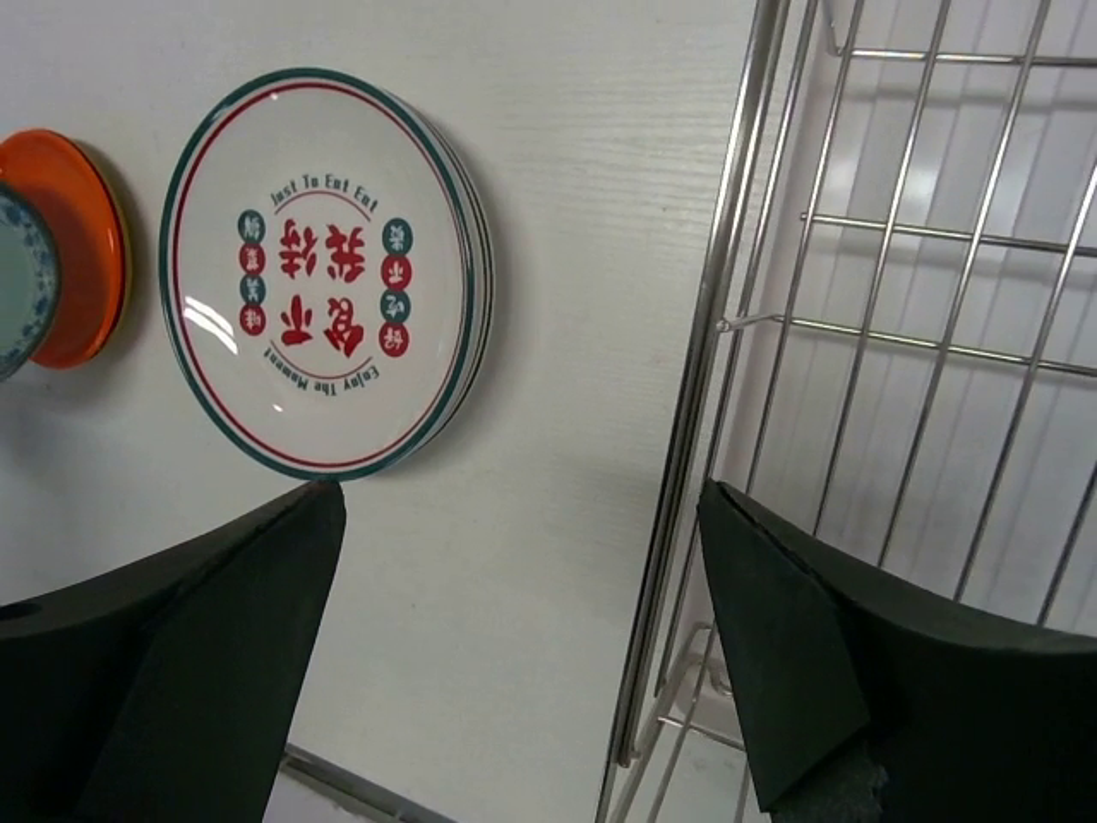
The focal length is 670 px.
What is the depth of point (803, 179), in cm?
27.0
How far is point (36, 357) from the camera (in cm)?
45.1
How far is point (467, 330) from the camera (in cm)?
29.9
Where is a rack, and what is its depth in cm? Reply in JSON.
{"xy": [909, 196], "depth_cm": 25.1}
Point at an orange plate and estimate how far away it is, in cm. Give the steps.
Location: (43, 167)
Edges: (48, 130), (89, 358)
Size in pixels = √((89 − 48)² + (358 − 130)²) = 232 px
Physical size ≈ 14.0 cm
Distance from the camera = focal length × physical size ÷ size in pixels = 670 × 14.0 ÷ 232 = 40.4 cm
